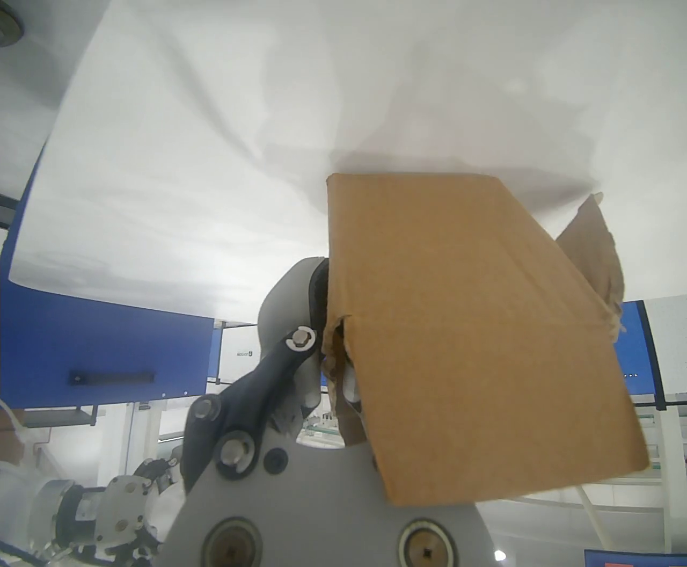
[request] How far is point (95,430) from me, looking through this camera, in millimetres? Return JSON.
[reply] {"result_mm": 4753}
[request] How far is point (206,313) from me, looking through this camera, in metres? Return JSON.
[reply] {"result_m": 0.530}
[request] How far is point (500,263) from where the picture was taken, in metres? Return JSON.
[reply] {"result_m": 0.088}
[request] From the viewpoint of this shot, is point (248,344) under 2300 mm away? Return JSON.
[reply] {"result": false}
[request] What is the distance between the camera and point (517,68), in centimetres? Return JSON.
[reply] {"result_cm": 7.2}
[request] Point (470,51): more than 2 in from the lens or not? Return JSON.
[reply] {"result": true}
